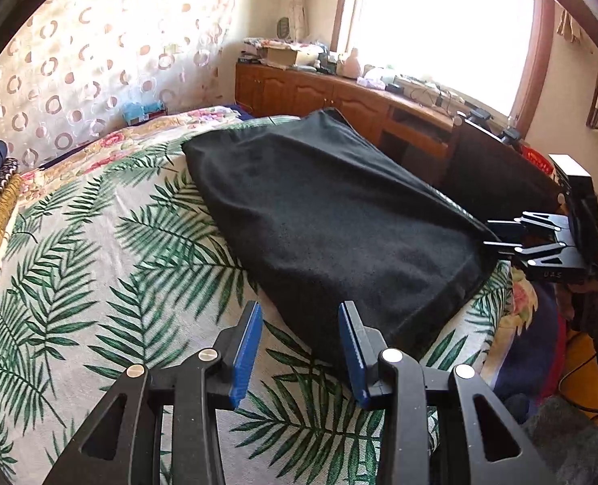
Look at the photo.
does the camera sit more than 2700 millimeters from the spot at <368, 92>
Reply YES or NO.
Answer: NO.
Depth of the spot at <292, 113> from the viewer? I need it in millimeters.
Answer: 1566 millimeters.
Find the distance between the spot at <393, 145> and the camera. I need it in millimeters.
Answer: 1256 millimeters.
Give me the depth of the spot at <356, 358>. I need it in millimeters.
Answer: 77 millimeters.
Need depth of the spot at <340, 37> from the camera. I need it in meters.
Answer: 1.382 meters.
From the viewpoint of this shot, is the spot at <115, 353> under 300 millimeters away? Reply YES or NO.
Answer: YES.
